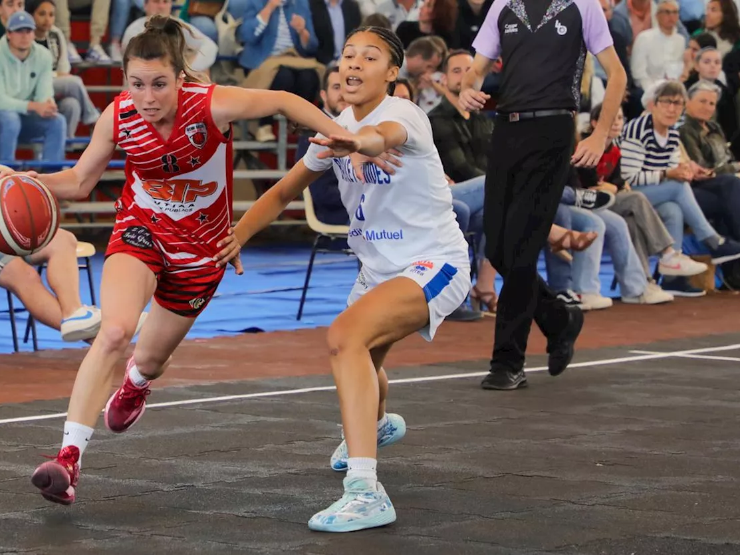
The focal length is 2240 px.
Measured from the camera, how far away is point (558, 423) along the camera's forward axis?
9841mm

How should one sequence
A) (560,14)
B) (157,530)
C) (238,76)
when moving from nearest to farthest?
1. (157,530)
2. (560,14)
3. (238,76)

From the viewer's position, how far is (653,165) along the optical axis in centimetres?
1804

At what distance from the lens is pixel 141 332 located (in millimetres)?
8627

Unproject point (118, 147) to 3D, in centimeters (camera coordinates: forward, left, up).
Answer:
(822, 92, 48)

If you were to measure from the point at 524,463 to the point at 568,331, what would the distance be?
318 centimetres

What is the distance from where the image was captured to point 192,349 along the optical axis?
44.1ft

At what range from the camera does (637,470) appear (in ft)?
27.2

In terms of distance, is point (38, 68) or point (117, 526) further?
point (38, 68)

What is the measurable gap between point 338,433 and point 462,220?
589 cm

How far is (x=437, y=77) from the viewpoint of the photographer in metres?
17.5

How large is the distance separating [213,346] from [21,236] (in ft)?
17.3

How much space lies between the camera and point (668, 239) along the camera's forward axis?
58.0 feet

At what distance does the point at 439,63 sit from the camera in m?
17.6

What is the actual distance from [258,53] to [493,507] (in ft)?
49.6

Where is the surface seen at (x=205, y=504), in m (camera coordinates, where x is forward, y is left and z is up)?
(7.33, 0.54, -0.74)

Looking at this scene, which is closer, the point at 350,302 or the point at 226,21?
the point at 350,302

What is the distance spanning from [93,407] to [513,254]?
426 centimetres

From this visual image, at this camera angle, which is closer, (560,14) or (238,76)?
(560,14)

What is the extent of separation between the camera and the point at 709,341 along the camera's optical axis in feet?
46.7

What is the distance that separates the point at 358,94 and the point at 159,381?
418cm

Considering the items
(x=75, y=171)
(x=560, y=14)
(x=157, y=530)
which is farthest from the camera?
(x=560, y=14)

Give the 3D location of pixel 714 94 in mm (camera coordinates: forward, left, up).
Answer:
(19422, -2985, 1585)
